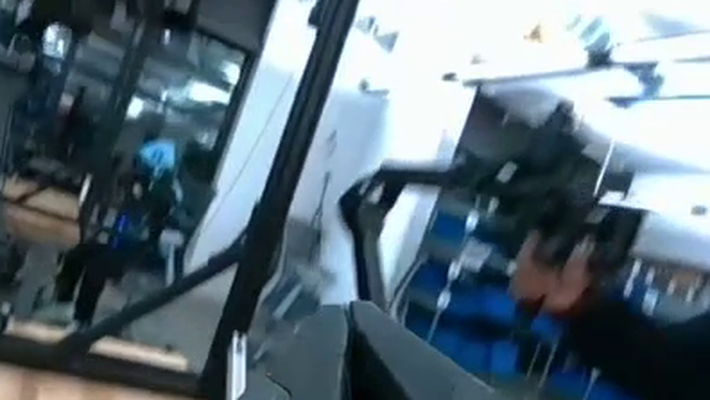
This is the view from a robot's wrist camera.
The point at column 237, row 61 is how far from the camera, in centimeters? 406.5 cm
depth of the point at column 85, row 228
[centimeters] 200.7 cm
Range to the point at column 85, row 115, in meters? 2.983 m
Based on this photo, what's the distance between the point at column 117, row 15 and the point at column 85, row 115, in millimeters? 2786 mm
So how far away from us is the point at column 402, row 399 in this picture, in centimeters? 7.0 cm
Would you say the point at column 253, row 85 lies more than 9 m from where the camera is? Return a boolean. False
